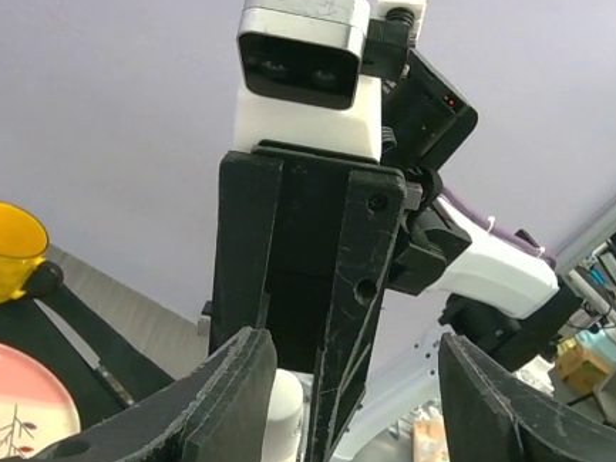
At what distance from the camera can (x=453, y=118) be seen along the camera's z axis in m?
0.29

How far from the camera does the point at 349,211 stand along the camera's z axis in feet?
0.68

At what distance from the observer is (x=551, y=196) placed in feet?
2.63

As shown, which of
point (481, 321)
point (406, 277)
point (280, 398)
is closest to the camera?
point (280, 398)

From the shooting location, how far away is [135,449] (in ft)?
0.23

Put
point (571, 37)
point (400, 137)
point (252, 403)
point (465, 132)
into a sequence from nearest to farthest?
point (252, 403), point (400, 137), point (465, 132), point (571, 37)

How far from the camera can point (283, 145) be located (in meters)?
0.23

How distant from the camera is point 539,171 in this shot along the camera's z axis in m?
0.78

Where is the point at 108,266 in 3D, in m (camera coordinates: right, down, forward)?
(-0.288, 0.053, 0.844)

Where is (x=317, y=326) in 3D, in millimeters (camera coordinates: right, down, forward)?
(5, 41, 238)

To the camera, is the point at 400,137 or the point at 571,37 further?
the point at 571,37

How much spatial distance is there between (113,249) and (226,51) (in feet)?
1.12

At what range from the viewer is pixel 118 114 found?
763mm

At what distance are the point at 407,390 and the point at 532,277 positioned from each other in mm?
181

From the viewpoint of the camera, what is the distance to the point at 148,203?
2.693ft

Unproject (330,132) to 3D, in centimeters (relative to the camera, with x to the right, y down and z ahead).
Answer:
(1.0, -3.9, 22.8)

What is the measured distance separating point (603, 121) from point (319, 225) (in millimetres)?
678

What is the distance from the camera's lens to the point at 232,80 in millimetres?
736

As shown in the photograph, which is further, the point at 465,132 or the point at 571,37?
the point at 571,37

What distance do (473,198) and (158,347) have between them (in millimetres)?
493

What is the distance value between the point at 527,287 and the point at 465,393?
41.1 centimetres

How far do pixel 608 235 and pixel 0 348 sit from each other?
0.82 metres
